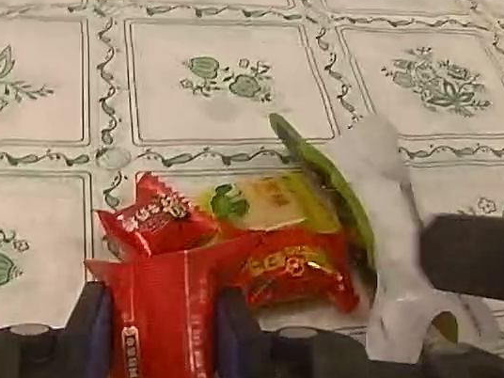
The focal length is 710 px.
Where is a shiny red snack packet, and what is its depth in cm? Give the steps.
Position in the image: (296, 263)
Endpoints: (297, 301), (300, 226)
Span in pixels = √((300 − 297)² + (301 − 226)²) = 75 px
True span ≈ 2.4 cm
Distance from the camera = focal length × true span / span in pixels = 710 × 2.4 / 75 = 22.7 cm
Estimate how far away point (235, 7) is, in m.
0.34
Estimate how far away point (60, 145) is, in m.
0.27
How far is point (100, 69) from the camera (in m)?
0.30
